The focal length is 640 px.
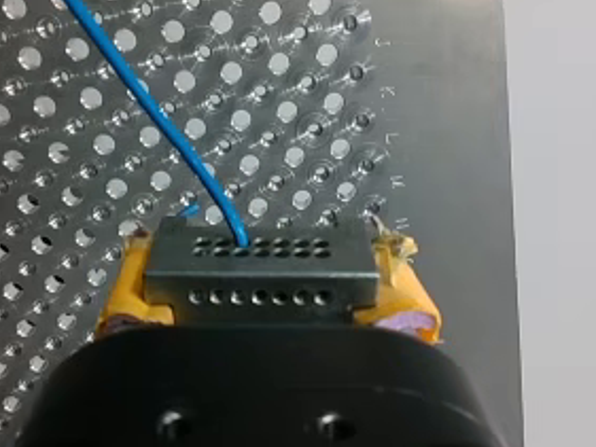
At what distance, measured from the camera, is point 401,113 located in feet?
0.987

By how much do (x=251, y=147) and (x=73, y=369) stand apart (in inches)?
8.93

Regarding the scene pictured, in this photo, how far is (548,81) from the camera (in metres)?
0.313

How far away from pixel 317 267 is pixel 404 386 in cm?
4.2

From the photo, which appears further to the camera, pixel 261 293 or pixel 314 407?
pixel 261 293

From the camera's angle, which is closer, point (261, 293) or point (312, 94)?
point (261, 293)

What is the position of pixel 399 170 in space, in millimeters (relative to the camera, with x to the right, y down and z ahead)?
(49, -25, 311)

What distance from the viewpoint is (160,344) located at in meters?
0.086

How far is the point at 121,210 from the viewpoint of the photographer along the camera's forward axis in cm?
31.0

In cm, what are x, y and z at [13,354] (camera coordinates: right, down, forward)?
(-15.2, 7.0, 33.4)

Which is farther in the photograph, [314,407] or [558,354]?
[558,354]

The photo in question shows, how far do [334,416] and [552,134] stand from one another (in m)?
0.282

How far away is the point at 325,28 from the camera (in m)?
0.285

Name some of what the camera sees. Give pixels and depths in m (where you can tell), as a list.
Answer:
- connector (257, 267): 0.119 m
- blue cable (149, 109)

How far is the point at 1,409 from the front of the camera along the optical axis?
346 millimetres

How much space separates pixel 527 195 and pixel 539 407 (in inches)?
5.16

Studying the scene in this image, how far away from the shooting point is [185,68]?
0.288m

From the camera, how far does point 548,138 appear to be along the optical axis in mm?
323
